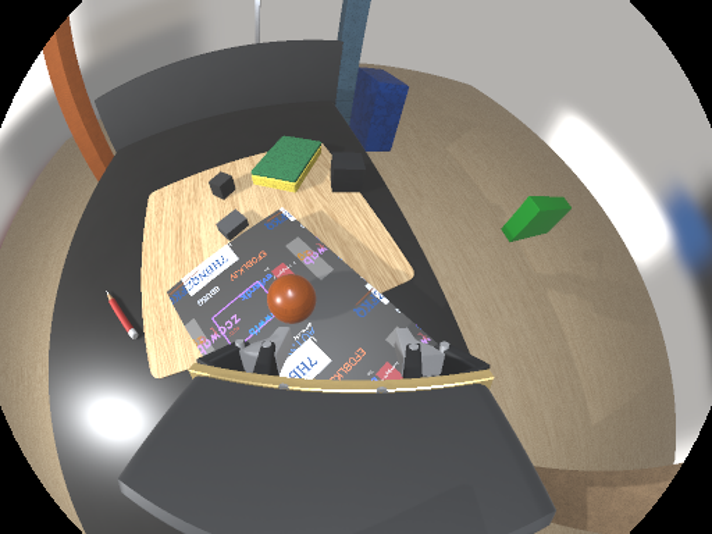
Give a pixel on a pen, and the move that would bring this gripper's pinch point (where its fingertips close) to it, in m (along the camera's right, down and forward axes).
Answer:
(123,317), offset (-0.266, 0.020, 0.051)

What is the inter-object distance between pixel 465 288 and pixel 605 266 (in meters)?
2.069

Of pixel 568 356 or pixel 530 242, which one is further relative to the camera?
pixel 530 242

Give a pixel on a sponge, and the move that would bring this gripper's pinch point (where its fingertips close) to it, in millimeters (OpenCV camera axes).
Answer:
(287,163), offset (-90, -187, 180)

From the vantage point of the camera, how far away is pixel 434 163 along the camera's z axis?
5.178ft

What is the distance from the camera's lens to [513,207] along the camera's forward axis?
4.914ft

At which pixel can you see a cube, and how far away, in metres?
(221,185), 0.271 metres

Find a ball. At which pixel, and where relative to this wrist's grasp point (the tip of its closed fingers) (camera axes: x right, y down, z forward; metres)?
[291,299], offset (-0.039, -0.016, 0.037)

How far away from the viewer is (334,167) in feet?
0.942

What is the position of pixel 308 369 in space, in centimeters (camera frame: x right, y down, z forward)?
(-3.8, 8.2, 17.6)

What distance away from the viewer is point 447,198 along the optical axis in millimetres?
1384

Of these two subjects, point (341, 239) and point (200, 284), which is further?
point (341, 239)

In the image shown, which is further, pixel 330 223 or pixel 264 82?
pixel 264 82

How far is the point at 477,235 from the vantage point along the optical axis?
1.260 m

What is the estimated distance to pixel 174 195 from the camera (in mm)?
284

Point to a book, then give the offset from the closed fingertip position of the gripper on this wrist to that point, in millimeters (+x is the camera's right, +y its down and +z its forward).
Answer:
[321, 341], offset (-21, 22, 62)

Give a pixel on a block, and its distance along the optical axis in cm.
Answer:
(232, 224), 25.5 cm

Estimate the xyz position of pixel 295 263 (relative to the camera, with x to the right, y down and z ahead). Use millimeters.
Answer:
(-58, -3, 222)

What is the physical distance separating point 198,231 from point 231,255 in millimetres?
97

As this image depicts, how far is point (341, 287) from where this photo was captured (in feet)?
0.712

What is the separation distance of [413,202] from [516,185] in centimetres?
121.7

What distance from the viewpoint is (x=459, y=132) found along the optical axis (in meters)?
2.019

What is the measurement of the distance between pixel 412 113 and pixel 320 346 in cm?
257.6
